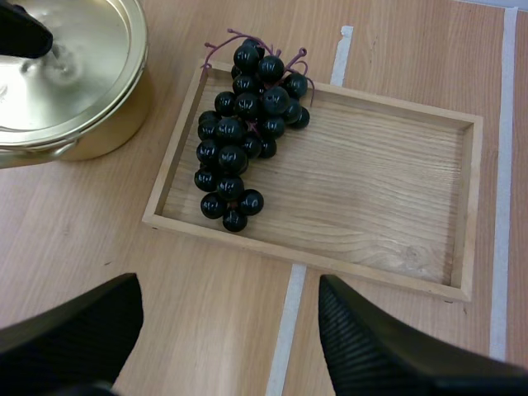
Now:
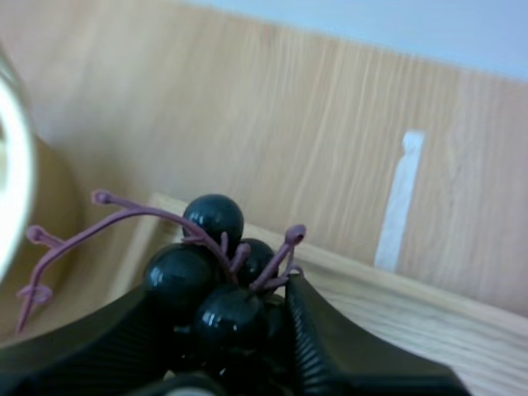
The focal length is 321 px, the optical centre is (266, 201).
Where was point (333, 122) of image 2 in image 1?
[299, 23]
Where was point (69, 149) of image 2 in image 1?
hidden
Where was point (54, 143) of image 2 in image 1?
hidden
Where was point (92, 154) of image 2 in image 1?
[153, 51]
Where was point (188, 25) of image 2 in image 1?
out of view
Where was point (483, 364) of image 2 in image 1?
[387, 132]
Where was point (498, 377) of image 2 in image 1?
[395, 137]
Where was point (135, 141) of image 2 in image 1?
[179, 41]
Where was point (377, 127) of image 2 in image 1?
[325, 24]
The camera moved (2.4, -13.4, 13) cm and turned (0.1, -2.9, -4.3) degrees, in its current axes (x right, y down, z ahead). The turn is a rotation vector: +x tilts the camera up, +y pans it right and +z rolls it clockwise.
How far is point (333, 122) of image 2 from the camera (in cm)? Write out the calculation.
Match in image 1: (299, 23)
Lens distortion: small
With the camera's turn undone = (299, 23) rotated by (-0.1, 2.9, 4.3) degrees = (329, 26)
Shift in y = 26 - 122 = -96 px
Pixels from centre = 26 - 201 = -175 px
Depth = (focal length × move down - pixels from centre × move ahead) / shift = (321 × (-13.4) - (-175) × 13) / (-96) = (-4301.4 - (-2275)) / (-96) = -2026.4 / (-96) = 21.1 cm
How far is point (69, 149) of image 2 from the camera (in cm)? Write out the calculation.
Match in image 1: hidden, so can't triangulate
Depth by eye ≈ 20.7 cm
